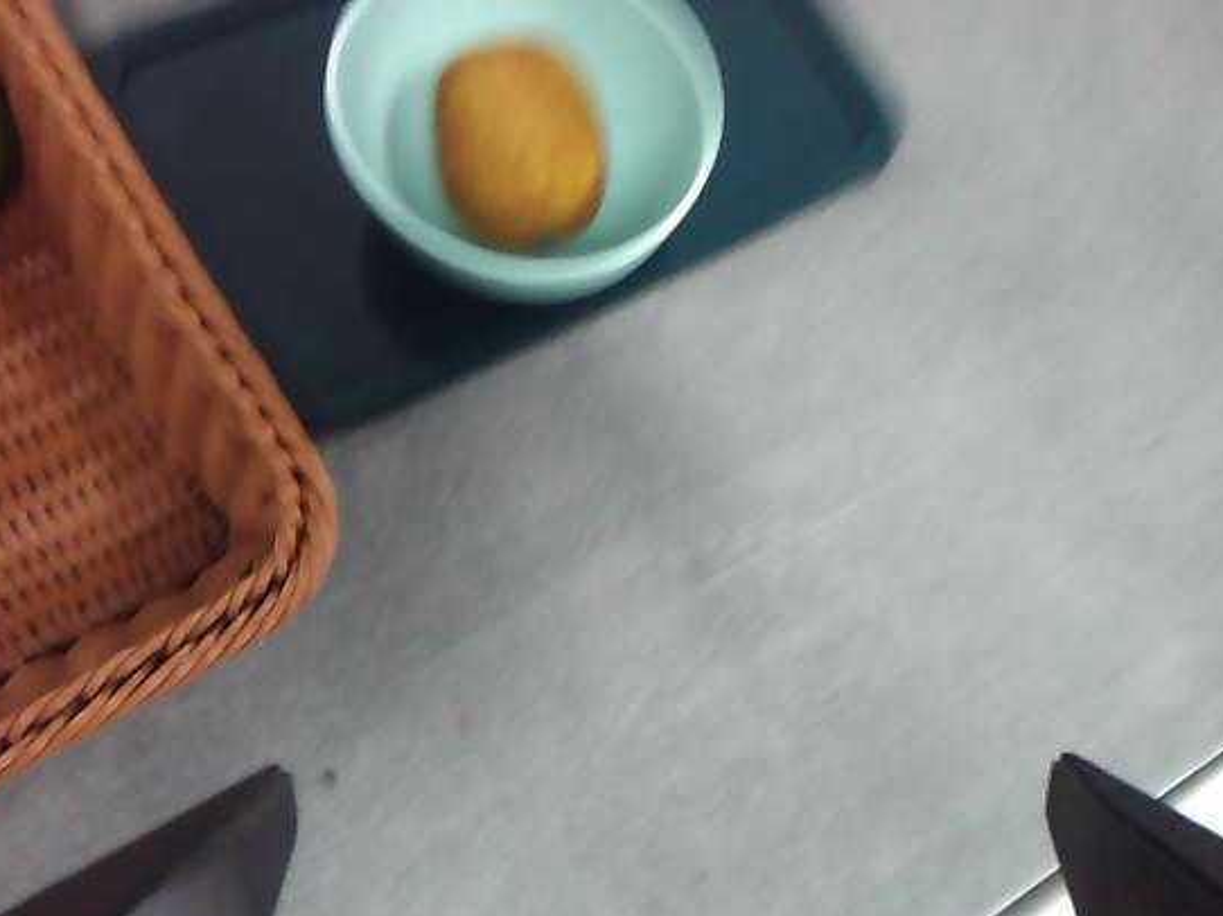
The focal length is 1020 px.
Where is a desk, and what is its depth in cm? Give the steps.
Pixel: (795, 632)
Endpoints: (560, 337), (1032, 883)
Apparent size = √((1032 − 560)² + (883 − 337)²) = 722 px
True size ≈ 25.2 cm
Distance from the camera = focal length × true size / apparent size = 1020 × 25.2 / 722 = 35.6 cm
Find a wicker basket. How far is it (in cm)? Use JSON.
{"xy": [73, 452], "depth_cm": 31.8}
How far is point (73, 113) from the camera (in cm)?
28.8
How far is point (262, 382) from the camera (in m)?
0.282
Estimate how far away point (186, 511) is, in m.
0.320
